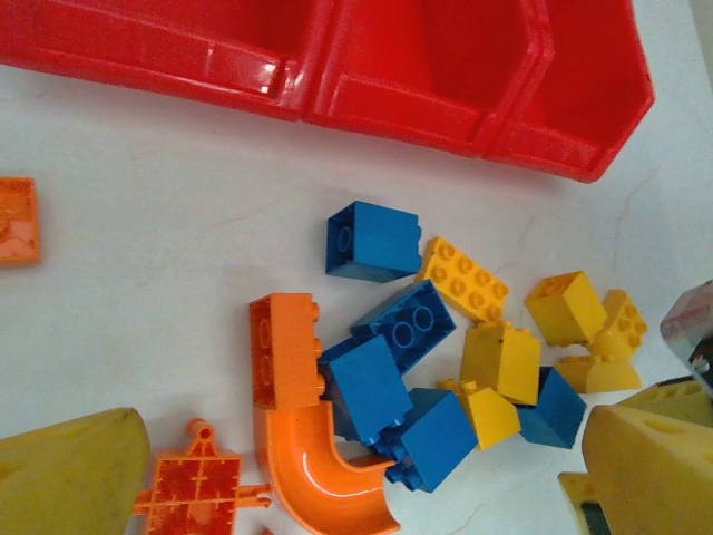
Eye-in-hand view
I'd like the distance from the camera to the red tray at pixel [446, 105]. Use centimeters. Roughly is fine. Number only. 24
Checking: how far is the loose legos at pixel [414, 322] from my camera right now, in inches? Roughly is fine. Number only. 9
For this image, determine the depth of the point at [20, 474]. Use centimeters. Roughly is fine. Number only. 7
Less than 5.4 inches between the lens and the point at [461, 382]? No.
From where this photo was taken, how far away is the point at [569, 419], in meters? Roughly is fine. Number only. 0.26
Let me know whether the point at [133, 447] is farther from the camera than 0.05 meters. Yes.
